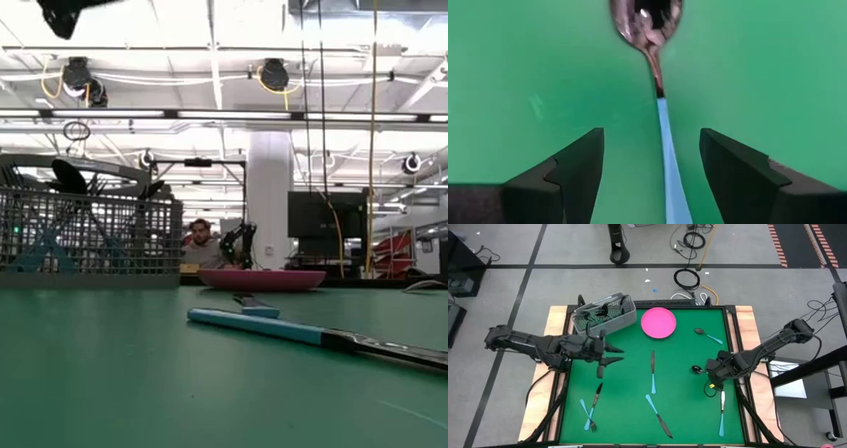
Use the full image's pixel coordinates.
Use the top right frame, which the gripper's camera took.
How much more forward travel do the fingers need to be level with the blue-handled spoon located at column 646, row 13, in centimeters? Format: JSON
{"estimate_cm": 4.7}

